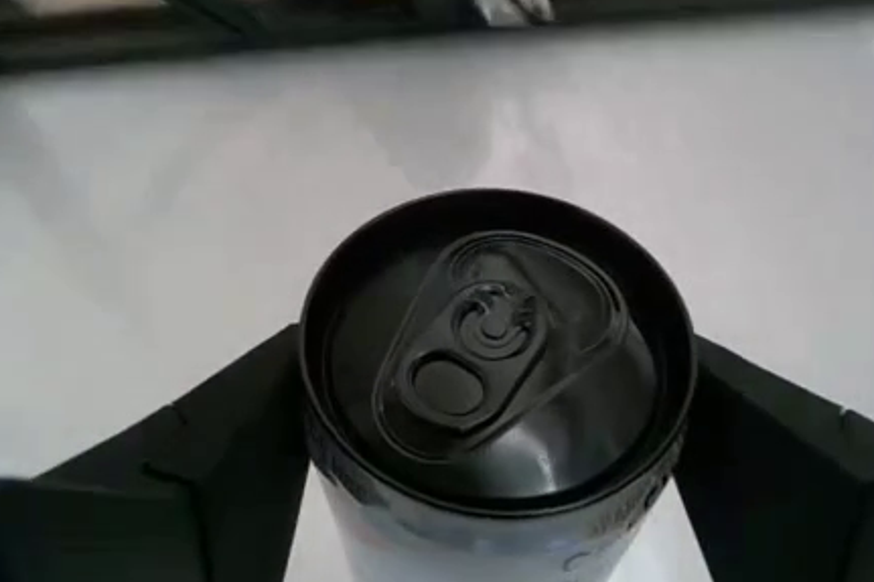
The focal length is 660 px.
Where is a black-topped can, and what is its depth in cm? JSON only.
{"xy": [501, 364], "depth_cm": 8.7}
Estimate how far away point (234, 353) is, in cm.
33.0
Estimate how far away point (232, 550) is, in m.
0.070
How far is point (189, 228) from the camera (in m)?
0.384
